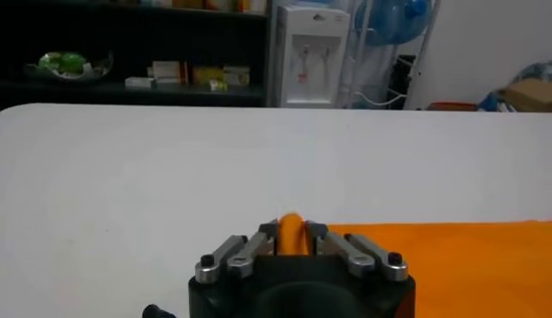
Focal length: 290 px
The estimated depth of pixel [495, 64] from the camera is 1.84 m.
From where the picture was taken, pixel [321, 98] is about 1.47 m away.
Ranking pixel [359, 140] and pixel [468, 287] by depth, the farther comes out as pixel [359, 140].
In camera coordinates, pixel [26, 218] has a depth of 0.22 m.
